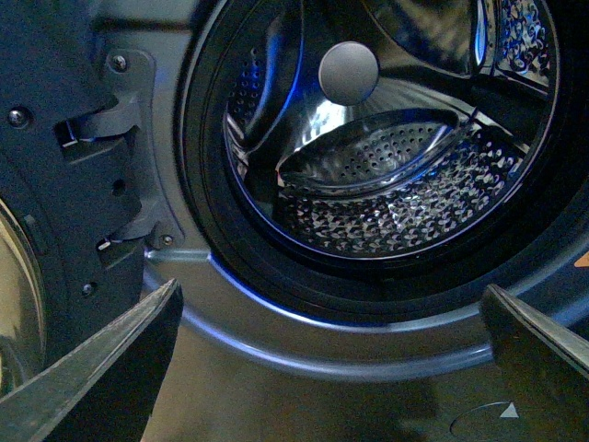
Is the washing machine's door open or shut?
The washing machine's door is open.
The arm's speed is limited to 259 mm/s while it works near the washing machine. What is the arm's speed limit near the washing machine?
The arm's speed limit is 259 mm/s.
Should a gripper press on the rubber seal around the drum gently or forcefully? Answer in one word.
Gently
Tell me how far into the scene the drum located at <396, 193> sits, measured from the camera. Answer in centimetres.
72.9 centimetres
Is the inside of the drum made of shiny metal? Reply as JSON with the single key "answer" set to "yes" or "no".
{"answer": "yes"}
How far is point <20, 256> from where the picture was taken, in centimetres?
18.5 centimetres
